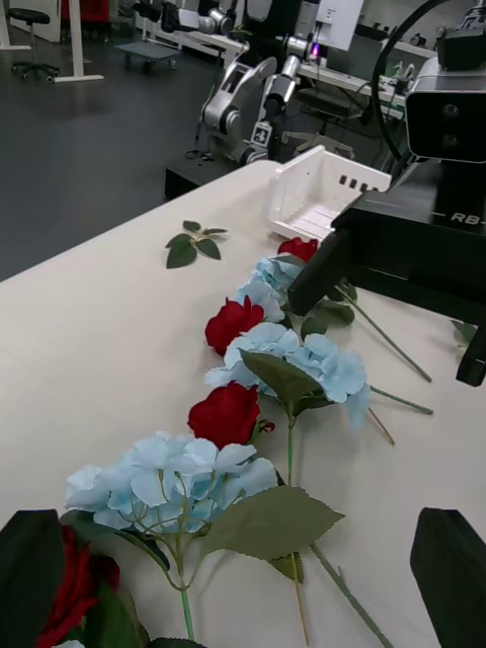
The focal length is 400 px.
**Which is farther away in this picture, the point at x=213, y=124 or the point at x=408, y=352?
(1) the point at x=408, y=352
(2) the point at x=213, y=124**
2

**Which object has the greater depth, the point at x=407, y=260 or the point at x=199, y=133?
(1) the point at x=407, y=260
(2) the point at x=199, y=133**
2

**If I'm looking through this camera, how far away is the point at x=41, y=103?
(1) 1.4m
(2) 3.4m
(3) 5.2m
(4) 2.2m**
2

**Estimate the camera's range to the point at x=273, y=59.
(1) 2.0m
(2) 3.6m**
1

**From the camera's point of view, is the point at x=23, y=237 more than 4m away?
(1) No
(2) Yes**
1

